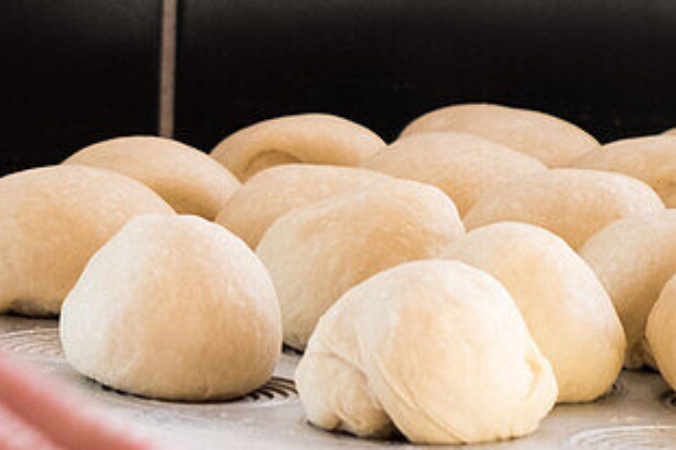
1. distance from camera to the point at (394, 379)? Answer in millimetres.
860mm
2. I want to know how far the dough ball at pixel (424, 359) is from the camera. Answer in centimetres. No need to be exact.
85cm
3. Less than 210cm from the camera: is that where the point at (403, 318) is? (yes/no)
yes
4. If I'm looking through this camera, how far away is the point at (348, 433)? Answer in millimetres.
896mm
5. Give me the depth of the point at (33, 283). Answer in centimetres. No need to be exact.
106cm
